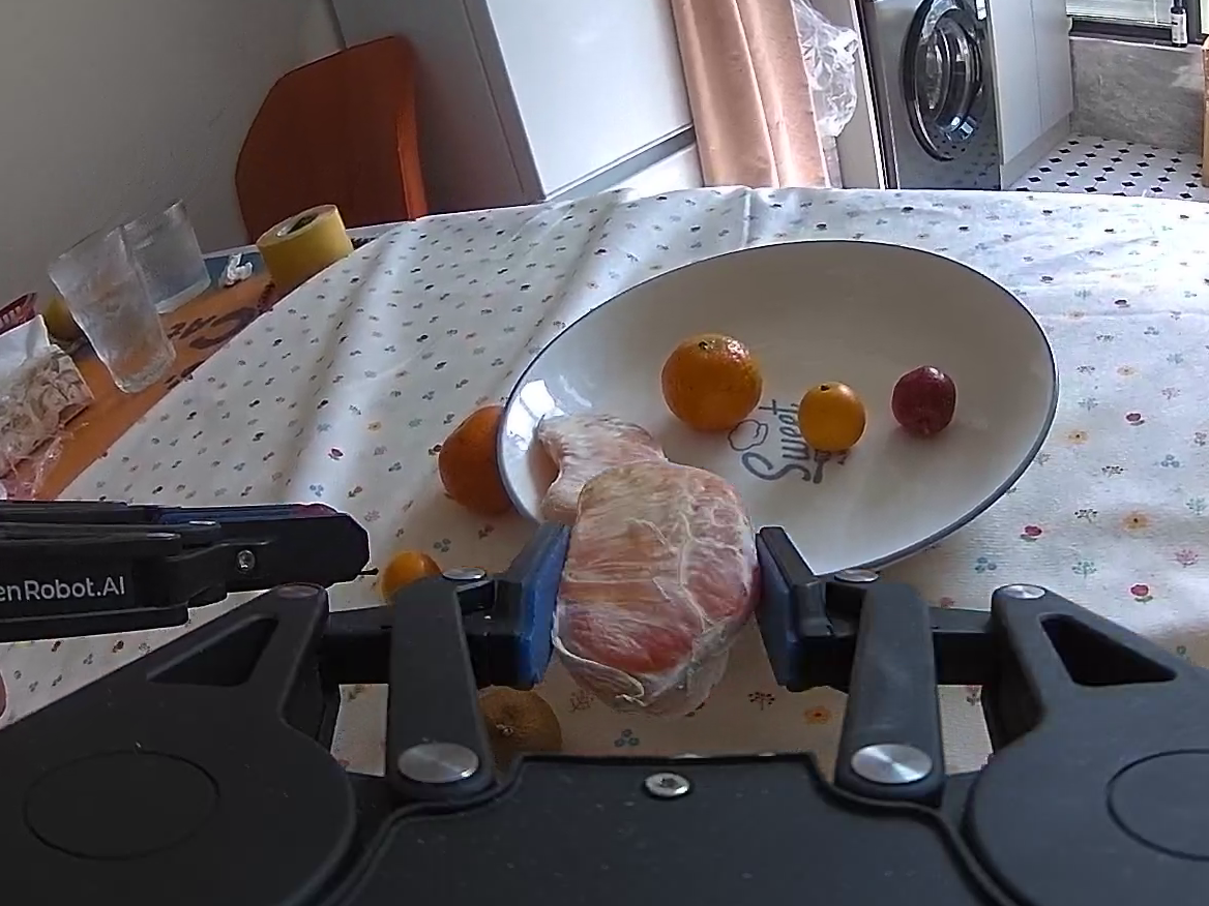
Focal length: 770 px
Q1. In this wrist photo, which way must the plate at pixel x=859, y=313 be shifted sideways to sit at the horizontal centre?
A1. left

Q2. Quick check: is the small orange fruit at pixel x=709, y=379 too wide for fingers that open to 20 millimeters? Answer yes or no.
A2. yes

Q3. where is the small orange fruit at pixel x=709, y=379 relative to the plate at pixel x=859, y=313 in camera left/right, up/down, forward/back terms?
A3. 69 millimeters to the left, 27 millimeters down and 36 millimeters back

